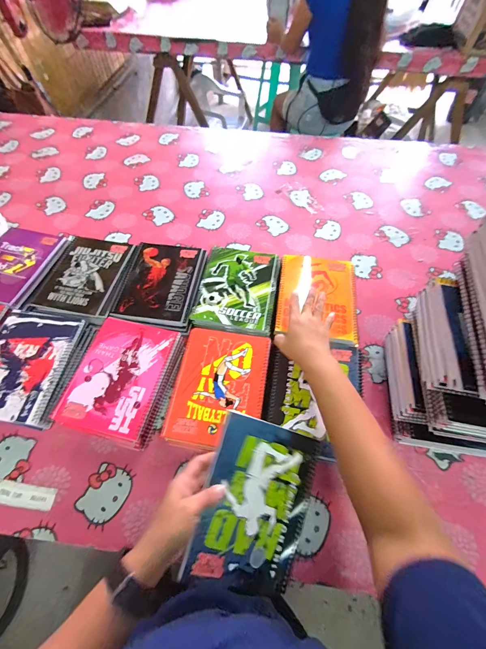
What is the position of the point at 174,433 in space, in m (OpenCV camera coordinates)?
(-0.109, 0.175, 0.444)

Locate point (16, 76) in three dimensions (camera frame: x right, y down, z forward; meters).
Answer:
(-1.048, -1.148, 1.288)

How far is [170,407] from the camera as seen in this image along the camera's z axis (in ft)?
1.52

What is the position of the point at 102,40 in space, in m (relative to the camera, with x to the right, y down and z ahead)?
(-0.888, -1.800, 1.760)

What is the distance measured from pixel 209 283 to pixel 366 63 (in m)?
1.41

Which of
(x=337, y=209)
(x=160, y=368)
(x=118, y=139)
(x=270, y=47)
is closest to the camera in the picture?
(x=160, y=368)

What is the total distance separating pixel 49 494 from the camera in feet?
1.48

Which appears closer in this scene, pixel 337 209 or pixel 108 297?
pixel 108 297

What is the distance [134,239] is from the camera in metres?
0.73

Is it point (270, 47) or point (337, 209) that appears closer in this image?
point (337, 209)

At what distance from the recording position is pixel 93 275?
0.60 m

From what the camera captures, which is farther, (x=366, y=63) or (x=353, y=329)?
(x=366, y=63)

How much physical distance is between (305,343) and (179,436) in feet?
0.81

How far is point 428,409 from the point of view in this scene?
0.39 metres

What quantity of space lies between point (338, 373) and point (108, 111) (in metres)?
2.58

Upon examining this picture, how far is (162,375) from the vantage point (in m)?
0.49

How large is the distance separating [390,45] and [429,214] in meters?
1.40

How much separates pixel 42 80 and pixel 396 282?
211.6cm

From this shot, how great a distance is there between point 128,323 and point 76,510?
31.7cm

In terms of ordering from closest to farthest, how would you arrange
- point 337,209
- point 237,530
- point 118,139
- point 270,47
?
point 237,530
point 337,209
point 118,139
point 270,47

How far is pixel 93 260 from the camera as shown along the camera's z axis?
622 mm

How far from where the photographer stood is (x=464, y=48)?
4.538 feet

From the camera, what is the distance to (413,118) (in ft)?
5.57
